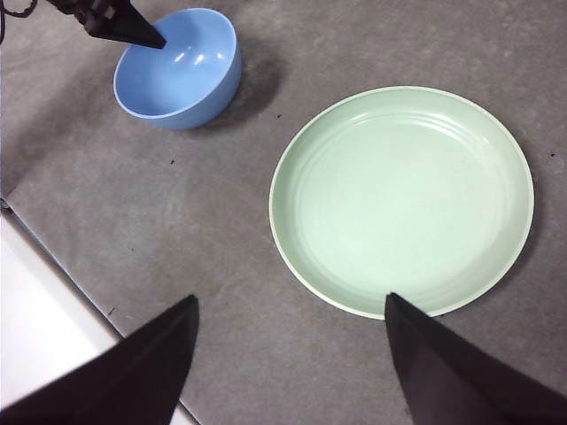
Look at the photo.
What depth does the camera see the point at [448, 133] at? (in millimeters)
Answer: I'd say 340 millimeters.
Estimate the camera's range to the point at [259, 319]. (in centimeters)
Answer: Estimated at 33 centimeters.
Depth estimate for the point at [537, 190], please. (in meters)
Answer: 0.31 meters, roughly.
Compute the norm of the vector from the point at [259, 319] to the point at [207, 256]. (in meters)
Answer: About 0.08 meters.
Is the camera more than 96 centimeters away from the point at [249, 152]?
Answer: nope
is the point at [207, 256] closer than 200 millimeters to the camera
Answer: nope
